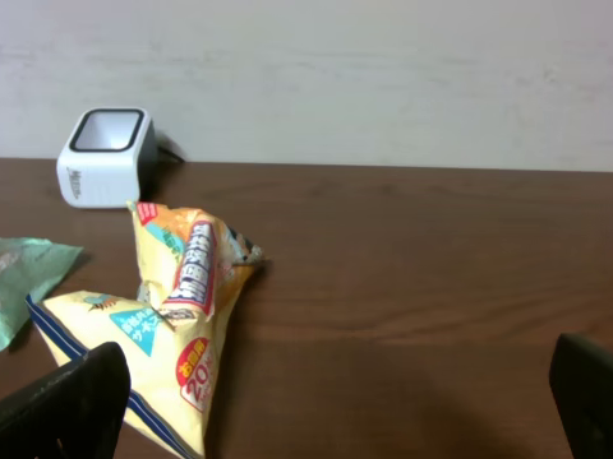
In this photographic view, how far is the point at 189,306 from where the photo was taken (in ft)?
0.81

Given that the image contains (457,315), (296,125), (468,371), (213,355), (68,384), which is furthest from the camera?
(296,125)

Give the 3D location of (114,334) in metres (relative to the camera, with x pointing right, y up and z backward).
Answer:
(-0.102, -0.056, -0.227)

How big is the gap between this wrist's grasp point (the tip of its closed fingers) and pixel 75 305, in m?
0.19

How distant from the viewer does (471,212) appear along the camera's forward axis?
48.1cm

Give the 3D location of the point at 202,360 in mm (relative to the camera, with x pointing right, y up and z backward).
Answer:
(-57, -73, -234)

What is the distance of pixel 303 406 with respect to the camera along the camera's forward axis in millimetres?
269

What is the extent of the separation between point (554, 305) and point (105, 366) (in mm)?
363

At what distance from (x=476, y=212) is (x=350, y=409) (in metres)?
0.31

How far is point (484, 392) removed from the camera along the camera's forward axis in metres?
0.27

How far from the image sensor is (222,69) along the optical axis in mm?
543

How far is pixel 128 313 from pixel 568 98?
0.59 metres

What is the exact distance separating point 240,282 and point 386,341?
0.12 meters

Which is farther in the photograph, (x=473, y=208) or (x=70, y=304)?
(x=473, y=208)

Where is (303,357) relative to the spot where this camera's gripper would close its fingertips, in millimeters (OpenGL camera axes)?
(-8, -59, -208)

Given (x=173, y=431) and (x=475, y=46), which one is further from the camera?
(x=475, y=46)

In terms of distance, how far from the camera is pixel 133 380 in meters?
0.23

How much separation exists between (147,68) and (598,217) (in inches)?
23.25

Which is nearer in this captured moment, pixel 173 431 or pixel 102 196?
pixel 173 431

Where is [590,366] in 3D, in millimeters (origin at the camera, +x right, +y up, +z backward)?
(56, -27, -78)

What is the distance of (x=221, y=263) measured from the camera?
1.002 ft

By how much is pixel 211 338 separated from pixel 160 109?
425mm

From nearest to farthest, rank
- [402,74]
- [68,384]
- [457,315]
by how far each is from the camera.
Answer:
[68,384], [457,315], [402,74]

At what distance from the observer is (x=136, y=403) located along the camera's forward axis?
0.23 metres

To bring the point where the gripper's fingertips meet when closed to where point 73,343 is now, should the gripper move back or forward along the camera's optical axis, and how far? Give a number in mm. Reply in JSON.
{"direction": "forward", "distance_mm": 133}

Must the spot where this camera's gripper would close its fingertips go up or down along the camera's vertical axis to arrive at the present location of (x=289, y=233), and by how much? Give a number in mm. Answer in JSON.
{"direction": "up", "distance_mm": 30}

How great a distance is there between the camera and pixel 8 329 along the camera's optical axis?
0.31m
